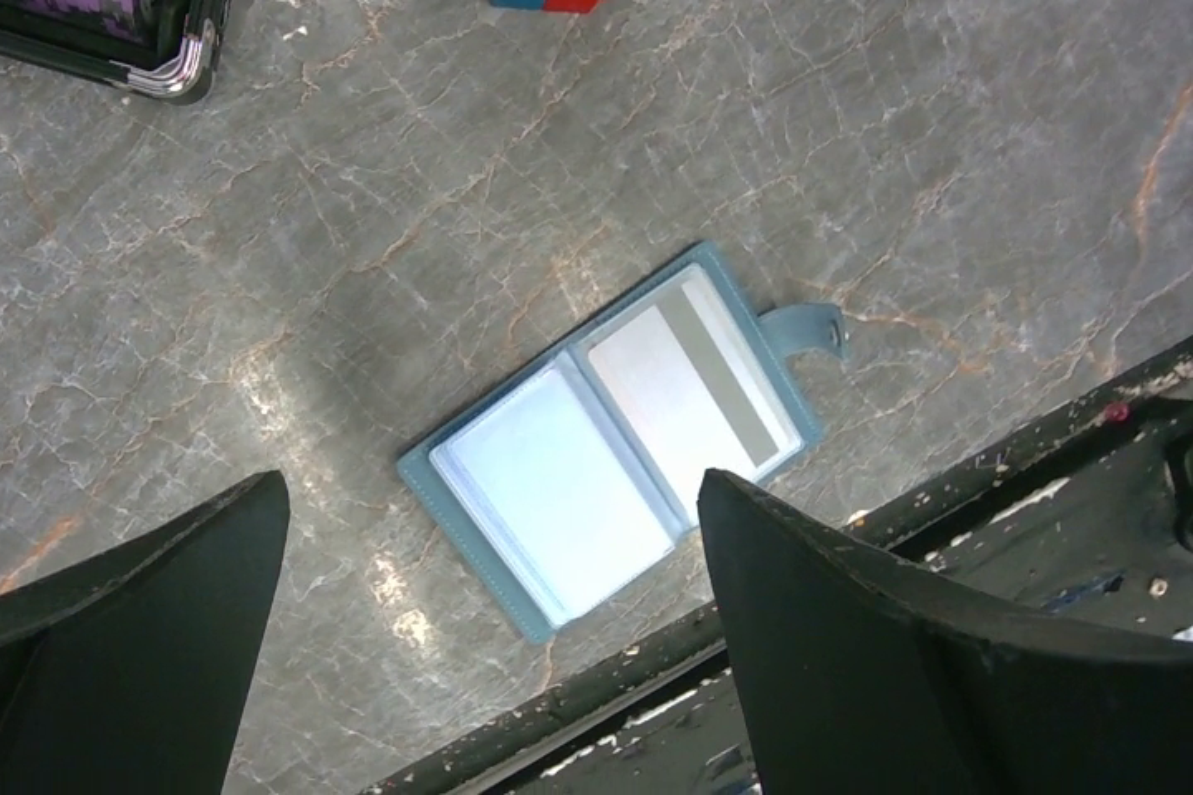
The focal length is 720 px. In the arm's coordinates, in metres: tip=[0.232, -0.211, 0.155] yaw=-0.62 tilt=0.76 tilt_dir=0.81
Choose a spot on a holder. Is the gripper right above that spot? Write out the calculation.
Holder: pixel (612, 439)
Where the gripper would land: (447, 401)
Offset right in the image ≈ 0.066 m
Offset up in the image ≈ -0.015 m
Image right, in the arm's axes = (cos(yaw), sin(yaw)) = (cos(-0.62), sin(-0.62)) = (0.814, -0.581)
Image up, in the arm's axes = (-sin(yaw), cos(yaw)) = (0.581, 0.814)
Move = offset right × image right + offset up × image up = 0.066 × (0.814, -0.581) + (-0.015) × (0.581, 0.814) = (0.045, -0.051) m
Target = tip + move = (0.232, -0.211) + (0.045, -0.051) = (0.277, -0.262) m
Distance to move = √(0.045² + (-0.051)²) = 0.068 m
Lined up (within 0.02 m)? 0.068 ≥ 0.02, so no
